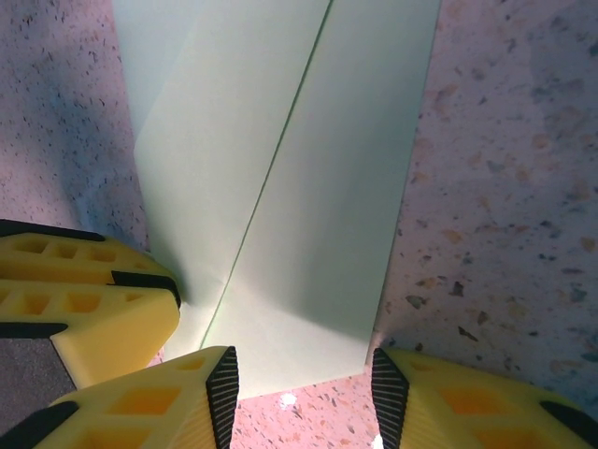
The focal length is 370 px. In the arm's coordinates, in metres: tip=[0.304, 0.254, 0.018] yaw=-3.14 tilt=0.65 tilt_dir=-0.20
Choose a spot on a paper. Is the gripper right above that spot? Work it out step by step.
Paper: pixel (297, 281)
Where the gripper would land: (329, 342)
Offset right in the picture ~ -0.010 m
Offset up in the picture ~ 0.016 m
Picture right, in the arm's axes = (cos(yaw), sin(yaw)) = (cos(-3.14), sin(-3.14)) = (-1.000, -0.002)
Picture up, in the arm's axes = (-sin(yaw), cos(yaw)) = (0.002, -1.000)
Move = offset right * picture right + offset up * picture up = -0.010 * (-1.000, -0.002) + 0.016 * (0.002, -1.000) = (0.010, -0.016) m
New position = tip + move = (0.304, 0.254) + (0.010, -0.016) = (0.314, 0.238) m
Length of the move = sqrt(0.010**2 + (-0.016)**2) = 0.019 m
Lined up (within 0.02 m)? 0.019 < 0.02, so yes
